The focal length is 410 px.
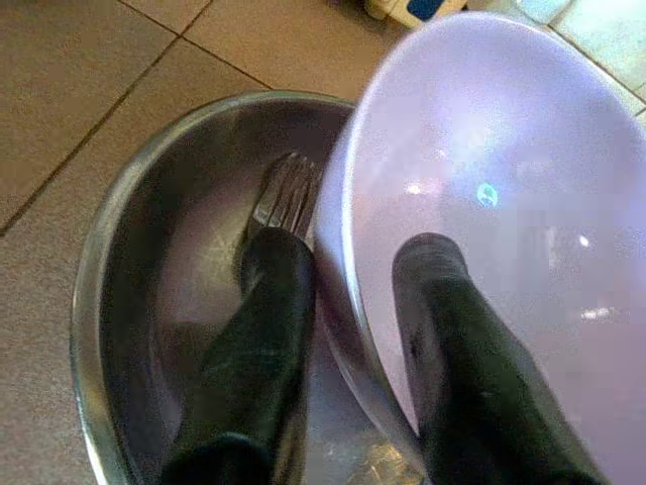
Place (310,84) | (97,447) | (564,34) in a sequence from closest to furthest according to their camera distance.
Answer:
1. (97,447)
2. (310,84)
3. (564,34)

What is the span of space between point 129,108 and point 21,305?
87 millimetres

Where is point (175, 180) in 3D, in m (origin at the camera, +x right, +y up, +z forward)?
(-0.051, 0.022, 0.139)

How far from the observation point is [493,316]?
0.070 m

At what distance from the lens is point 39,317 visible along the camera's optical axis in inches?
4.39

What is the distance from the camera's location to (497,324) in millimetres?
68

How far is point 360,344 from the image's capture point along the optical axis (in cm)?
8.0

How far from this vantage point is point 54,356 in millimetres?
108

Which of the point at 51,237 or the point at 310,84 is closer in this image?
the point at 51,237

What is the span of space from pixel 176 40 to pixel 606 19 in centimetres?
41.7

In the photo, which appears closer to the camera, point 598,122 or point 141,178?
point 141,178

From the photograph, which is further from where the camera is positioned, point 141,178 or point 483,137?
point 483,137

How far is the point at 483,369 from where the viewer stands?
0.060 meters

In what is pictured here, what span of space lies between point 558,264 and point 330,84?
0.153 metres

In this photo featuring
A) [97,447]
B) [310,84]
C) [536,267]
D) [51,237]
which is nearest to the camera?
[97,447]

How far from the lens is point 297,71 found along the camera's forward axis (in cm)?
22.4

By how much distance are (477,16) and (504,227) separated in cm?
8.4

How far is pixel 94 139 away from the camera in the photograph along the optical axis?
0.484 feet

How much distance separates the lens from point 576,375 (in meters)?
0.152

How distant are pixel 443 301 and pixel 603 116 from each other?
12.3 centimetres

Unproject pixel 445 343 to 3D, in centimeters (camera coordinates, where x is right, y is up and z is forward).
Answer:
(2.0, -1.6, 6.6)

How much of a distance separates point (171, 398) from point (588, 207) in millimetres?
167

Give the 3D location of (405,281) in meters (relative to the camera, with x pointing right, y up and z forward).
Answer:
(0.018, -0.008, 0.088)
